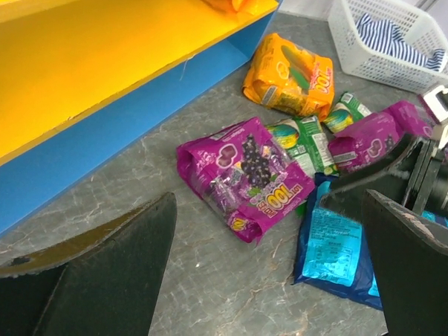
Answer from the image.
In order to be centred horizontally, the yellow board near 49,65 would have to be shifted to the right.
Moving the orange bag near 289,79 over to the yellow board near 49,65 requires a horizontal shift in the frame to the left.
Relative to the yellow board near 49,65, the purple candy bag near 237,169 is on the right in the image.
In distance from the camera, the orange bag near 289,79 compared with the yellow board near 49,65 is farther.
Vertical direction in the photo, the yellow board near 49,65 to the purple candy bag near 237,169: down.
